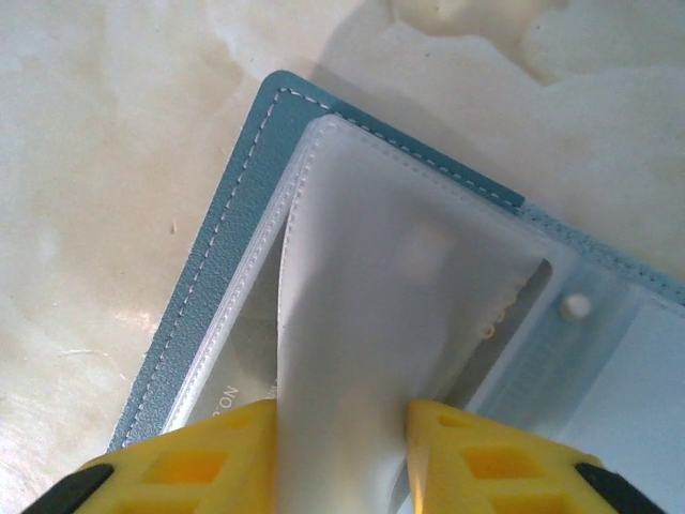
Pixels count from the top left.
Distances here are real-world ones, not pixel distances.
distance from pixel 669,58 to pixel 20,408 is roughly 170mm
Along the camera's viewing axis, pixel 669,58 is 86mm out.
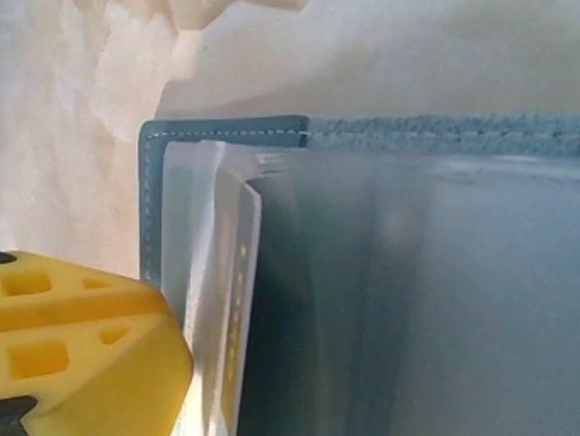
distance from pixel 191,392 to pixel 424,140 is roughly 68mm
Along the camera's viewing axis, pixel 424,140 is 104mm out.
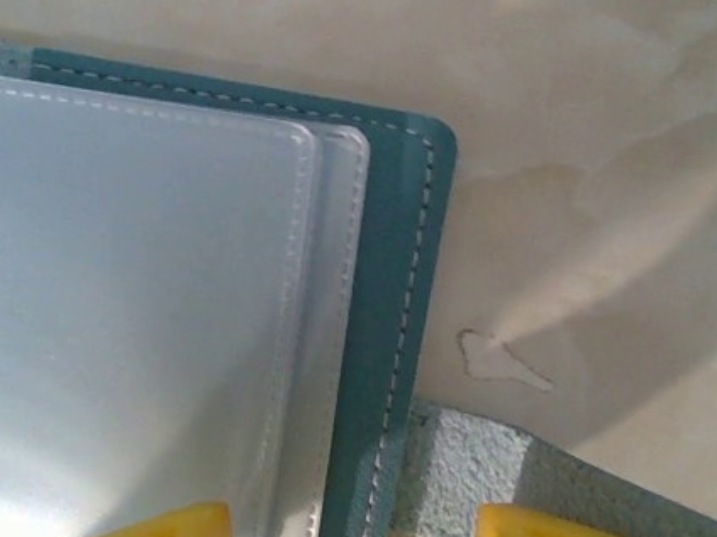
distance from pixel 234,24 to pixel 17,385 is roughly 59mm
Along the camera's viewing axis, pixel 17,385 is 93mm out.
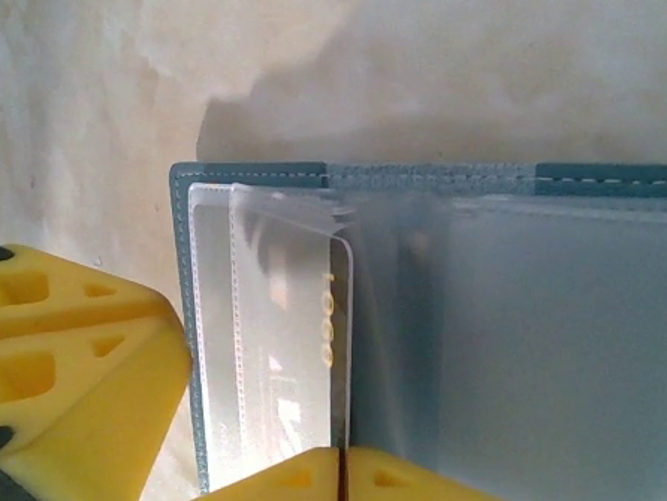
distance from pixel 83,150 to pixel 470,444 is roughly 163mm
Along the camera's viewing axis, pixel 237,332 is 141mm out.
